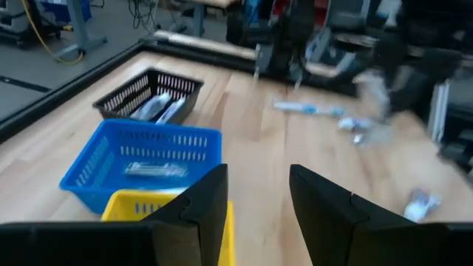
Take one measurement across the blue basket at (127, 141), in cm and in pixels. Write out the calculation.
Physical size ≈ 17.5 cm
Opposite edges: (63, 179), (217, 130)
Size in the image = sqrt((217 - 63)^2 + (179 - 130)^2) = 162 px
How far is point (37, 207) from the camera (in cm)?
25.8
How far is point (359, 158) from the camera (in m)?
0.420
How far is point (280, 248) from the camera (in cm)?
26.8
